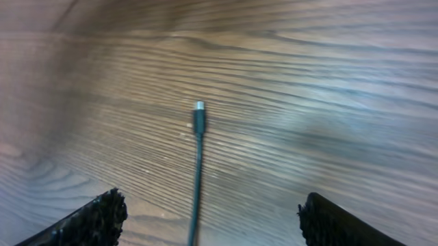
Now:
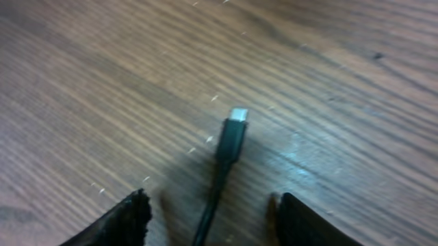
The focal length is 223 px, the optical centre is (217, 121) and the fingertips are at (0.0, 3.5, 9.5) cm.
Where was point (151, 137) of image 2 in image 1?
[160, 135]
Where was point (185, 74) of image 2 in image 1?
[166, 92]
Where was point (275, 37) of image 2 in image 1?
[208, 47]
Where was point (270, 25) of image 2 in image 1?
[203, 40]
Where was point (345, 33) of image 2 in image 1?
[248, 25]
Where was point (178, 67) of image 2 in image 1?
[161, 89]
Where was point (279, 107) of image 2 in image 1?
[221, 91]
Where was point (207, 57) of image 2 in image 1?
[174, 76]
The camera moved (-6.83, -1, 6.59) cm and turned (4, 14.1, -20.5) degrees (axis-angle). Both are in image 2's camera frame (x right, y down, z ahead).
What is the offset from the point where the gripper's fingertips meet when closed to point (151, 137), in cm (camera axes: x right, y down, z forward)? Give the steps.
Match in image 1: (160, 135)
Lens distortion: small
With the camera's turn undone = (160, 135) rotated by (-4, -14.1, 20.5) degrees = (93, 119)
Parallax in x = 93 − 151 = -58 px
Pixels from centre = 93 − 217 = -124 px
Depth = (focal length × move right − pixels from centre × move ahead) / parallax = (223 × (-6.83) − (-124) × 6.59) / (-58) = (-1523.09 − (-817.16)) / (-58) = -705.93 / (-58) = 12.2 cm
Right of the camera = (x − centre x) × depth / focal length = (151 − 217) × 12.2 / 223 = -3.6 cm
Down from the camera = (y − centre y) × depth / focal length = (137 − 121) × 12.2 / 223 = 0.9 cm
From the fingertips = (right, down, depth) − fingertips = (-3.6, 0.9, 12.2) − (0.0, 3.5, 9.5) = (-3.6, -2.6, 2.7) cm
If I closed now, would that point be between the fingertips? no
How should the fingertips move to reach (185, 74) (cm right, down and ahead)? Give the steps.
Match in image 1: (166, 92)
Lens distortion: small
With the camera's turn undone = (166, 92) rotated by (-4, -14.1, 20.5) degrees = (118, 78)
Parallax in x = 118 − 185 = -67 px
Pixels from centre = 118 − 217 = -99 px
Depth = (focal length × move right − pixels from centre × move ahead) / parallax = (223 × (-6.83) − (-99) × 6.59) / (-67) = (-1523.09 − (-652.41)) / (-67) = -870.68 / (-67) = 13.0 cm
Right of the camera = (x − centre x) × depth / focal length = (185 − 217) × 13.0 / 223 = -1.9 cm
Down from the camera = (y − centre y) × depth / focal length = (74 − 121) × 13.0 / 223 = -2.7 cm
From the fingertips = (right, down, depth) − fingertips = (-1.9, -2.7, 13.0) − (0.0, 3.5, 9.5) = (-1.9, -6.2, 3.5) cm
If I closed now, would that point be between the fingertips? no
